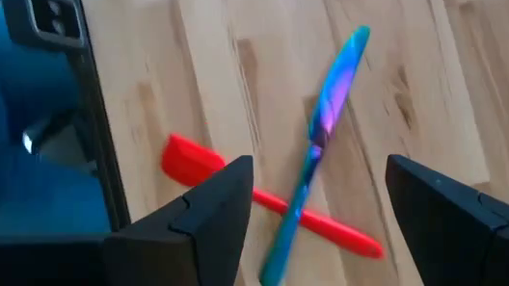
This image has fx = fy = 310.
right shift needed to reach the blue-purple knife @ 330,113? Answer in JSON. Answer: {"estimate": true}
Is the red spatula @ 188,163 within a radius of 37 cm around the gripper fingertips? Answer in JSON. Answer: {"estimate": true}
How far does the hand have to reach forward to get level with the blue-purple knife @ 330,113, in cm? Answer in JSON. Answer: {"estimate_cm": 14.8}
